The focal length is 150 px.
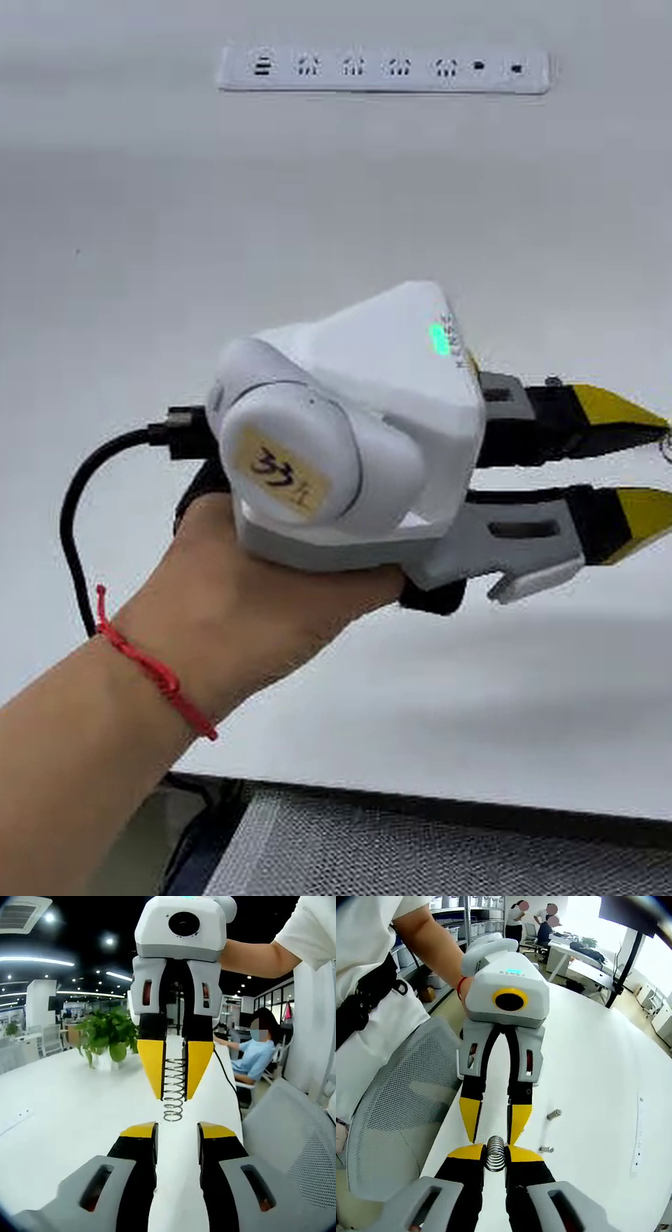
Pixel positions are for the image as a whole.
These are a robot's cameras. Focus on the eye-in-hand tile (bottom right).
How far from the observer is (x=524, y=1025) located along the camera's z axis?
0.486ft

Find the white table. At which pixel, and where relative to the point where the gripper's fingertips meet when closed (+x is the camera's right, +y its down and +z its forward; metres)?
(591, 1071), offset (0.273, -0.054, 0.279)

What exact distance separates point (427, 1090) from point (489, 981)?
0.29 metres

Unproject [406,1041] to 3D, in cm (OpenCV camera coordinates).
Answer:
(-18.8, -4.9, 24.5)

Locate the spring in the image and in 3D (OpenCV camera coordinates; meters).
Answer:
[495, 1149], at (-0.005, 0.064, 0.099)

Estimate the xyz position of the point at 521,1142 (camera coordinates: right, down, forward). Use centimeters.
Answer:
(4.0, 17.0, 29.0)

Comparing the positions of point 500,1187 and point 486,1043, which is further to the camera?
point 500,1187

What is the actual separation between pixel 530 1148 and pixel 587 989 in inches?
107.25

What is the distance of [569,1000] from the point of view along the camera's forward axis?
584 mm

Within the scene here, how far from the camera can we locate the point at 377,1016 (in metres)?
0.15

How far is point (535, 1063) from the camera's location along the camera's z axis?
14.8cm

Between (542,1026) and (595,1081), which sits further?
(595,1081)

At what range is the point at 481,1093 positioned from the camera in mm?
139

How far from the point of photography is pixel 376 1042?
0.15 meters

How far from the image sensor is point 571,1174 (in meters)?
0.25

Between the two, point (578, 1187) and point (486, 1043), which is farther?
point (578, 1187)

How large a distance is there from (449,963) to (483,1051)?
0.577 ft

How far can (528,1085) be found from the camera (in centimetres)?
14.4

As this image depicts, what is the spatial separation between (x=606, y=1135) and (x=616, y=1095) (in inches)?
5.36
